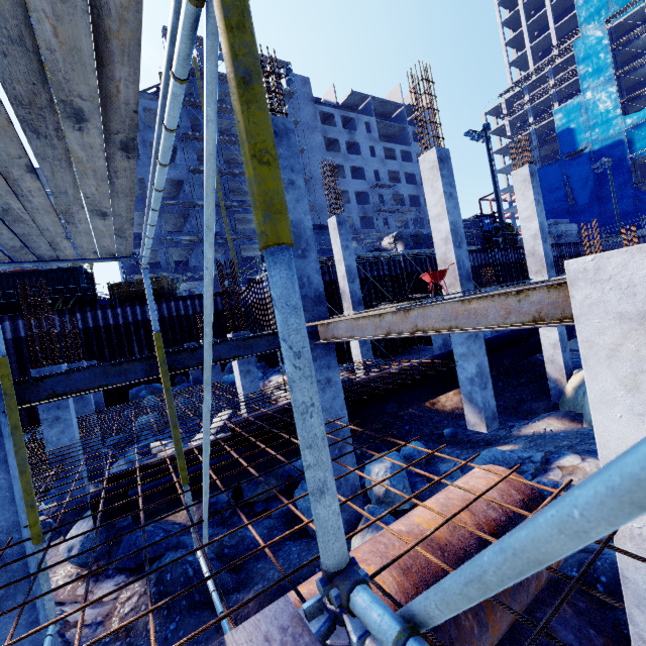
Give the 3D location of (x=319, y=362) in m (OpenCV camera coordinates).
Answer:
(-0.07, 0.79, 6.37)

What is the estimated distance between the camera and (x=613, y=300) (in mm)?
2301

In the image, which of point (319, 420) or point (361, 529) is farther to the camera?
point (361, 529)

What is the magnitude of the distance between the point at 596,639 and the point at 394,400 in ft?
22.7

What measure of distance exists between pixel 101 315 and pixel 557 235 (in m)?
43.1

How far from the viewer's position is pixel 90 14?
3.95 feet

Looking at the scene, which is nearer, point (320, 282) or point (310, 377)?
point (310, 377)

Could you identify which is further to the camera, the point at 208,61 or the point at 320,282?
the point at 320,282

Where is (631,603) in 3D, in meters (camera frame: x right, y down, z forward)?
(2.39, 2.17, 2.50)

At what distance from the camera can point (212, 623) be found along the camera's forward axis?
2.17 meters

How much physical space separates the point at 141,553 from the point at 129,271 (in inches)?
1312

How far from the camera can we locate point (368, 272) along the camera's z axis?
19547mm

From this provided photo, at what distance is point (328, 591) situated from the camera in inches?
31.8

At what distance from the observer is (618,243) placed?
41.4m

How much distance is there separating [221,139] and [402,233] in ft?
95.7

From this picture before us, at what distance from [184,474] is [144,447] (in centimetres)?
1021

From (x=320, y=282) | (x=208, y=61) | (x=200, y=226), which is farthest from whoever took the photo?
(x=200, y=226)

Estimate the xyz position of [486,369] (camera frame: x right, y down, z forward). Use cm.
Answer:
(461, 133, 912)

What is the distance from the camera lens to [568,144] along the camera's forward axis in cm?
5269

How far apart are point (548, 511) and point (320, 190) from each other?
5084cm

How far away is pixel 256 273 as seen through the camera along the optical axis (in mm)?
38281

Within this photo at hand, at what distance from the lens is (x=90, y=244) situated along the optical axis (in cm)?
349

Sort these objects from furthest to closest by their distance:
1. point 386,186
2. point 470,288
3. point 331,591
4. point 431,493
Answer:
point 386,186, point 470,288, point 431,493, point 331,591
